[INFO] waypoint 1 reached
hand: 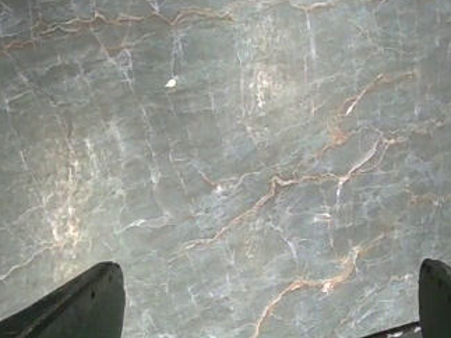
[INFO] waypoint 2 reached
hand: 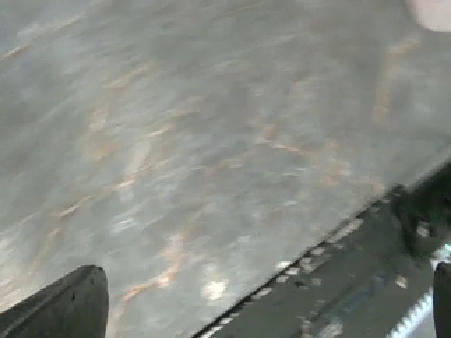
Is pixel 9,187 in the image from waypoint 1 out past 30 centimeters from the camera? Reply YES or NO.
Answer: NO.
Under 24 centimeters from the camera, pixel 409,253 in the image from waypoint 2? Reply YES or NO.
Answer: NO.
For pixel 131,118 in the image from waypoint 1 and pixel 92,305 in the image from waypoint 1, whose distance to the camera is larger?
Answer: pixel 131,118 in the image from waypoint 1
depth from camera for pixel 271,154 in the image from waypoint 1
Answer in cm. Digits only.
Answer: 31.0
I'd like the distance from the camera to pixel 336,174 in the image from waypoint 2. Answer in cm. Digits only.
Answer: 50.8
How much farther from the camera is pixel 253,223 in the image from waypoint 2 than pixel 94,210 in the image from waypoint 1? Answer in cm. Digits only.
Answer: 17.6
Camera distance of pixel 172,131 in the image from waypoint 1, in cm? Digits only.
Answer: 27.8
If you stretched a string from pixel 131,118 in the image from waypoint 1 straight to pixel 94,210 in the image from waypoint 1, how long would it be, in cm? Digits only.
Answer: 4.3
